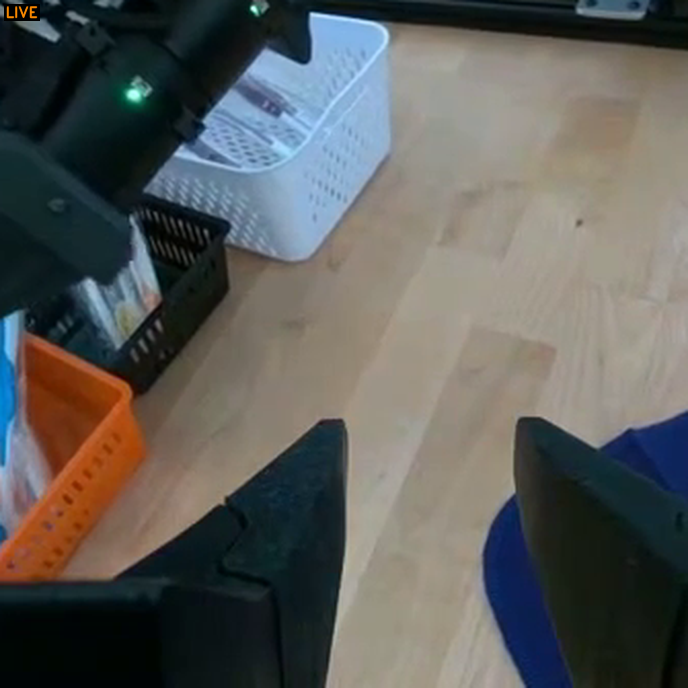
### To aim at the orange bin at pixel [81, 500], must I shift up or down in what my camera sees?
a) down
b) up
a)

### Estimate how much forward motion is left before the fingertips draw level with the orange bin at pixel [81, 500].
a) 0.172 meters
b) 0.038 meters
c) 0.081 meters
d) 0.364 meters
a)

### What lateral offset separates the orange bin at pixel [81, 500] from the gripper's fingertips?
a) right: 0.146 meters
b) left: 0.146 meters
b)

